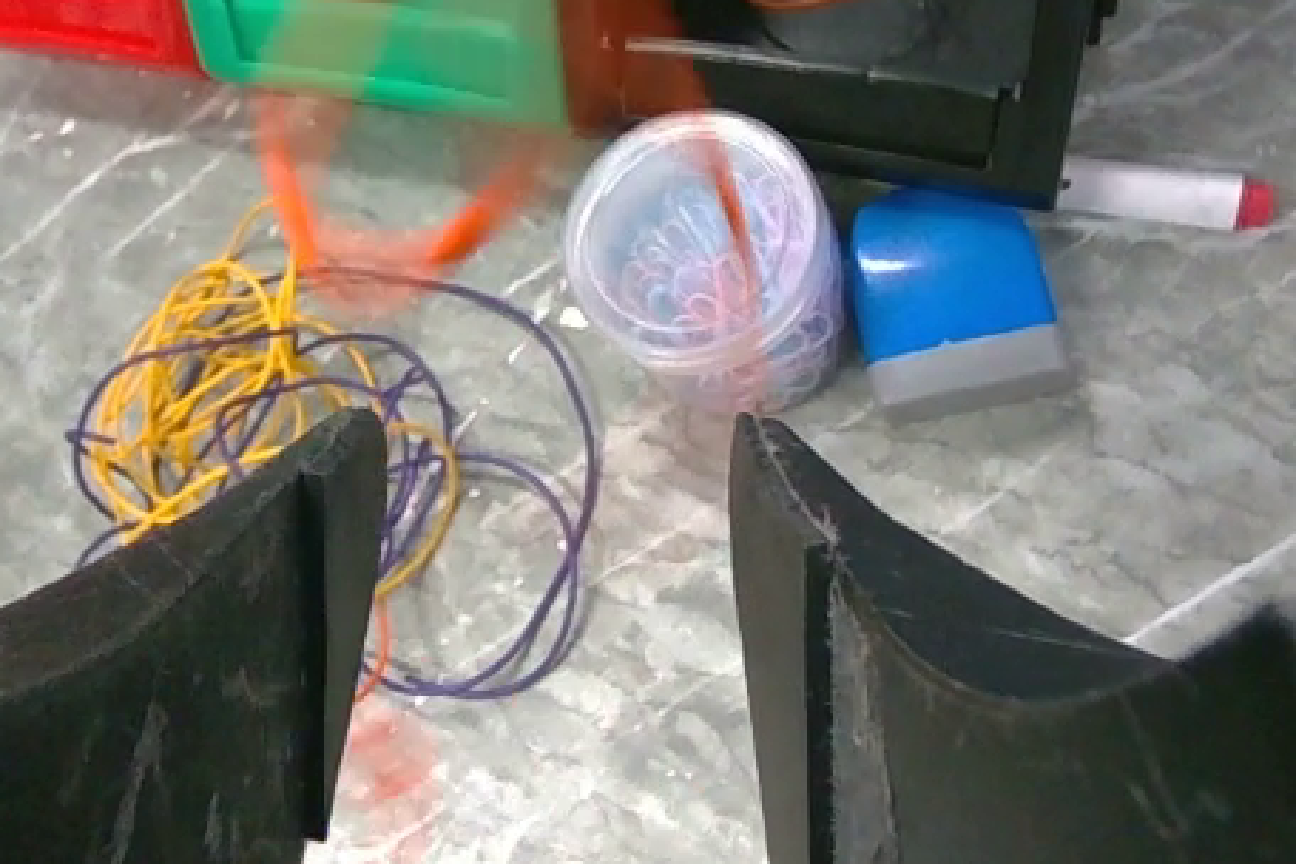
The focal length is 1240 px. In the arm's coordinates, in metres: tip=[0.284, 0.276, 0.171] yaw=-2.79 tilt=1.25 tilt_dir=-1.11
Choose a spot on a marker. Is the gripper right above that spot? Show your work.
Marker: at (1186, 197)
Going straight down, the gripper lands at: (801, 599)
Gap right in the picture ~ 0.096 m
Gap up in the picture ~ 0.084 m
Picture right, in the arm's axes = (cos(yaw), sin(yaw)) = (cos(-2.79), sin(-2.79)) = (-0.939, -0.344)
Picture up, in the arm's axes = (-sin(yaw), cos(yaw)) = (0.344, -0.939)
Move = gap right * picture right + gap up * picture up = 0.096 * (-0.939, -0.344) + 0.084 * (0.344, -0.939) = (-0.061, -0.112) m
Goal = tip + move = (0.284, 0.276) + (-0.061, -0.112) = (0.223, 0.164) m
Length of the move = sqrt((-0.061)**2 + (-0.112)**2) = 0.128 m
Lined up (within 0.02 m)? 0.128 >= 0.02, so no
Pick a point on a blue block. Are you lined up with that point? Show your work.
Blue block: at (953, 299)
Going straight down, the gripper lands at: (801, 599)
Gap right in the picture ~ 0.043 m
Gap up in the picture ~ 0.061 m
Picture right, in the arm's axes = (cos(yaw), sin(yaw)) = (cos(-2.79), sin(-2.79)) = (-0.939, -0.344)
Picture up, in the arm's axes = (-sin(yaw), cos(yaw)) = (0.344, -0.939)
Move = gap right * picture right + gap up * picture up = 0.043 * (-0.939, -0.344) + 0.061 * (0.344, -0.939) = (-0.019, -0.072) m
Goal = tip + move = (0.284, 0.276) + (-0.019, -0.072) = (0.265, 0.204) m
Length of the move = sqrt((-0.019)**2 + (-0.072)**2) = 0.074 m
Lined up (within 0.02 m)? 0.074 >= 0.02, so no
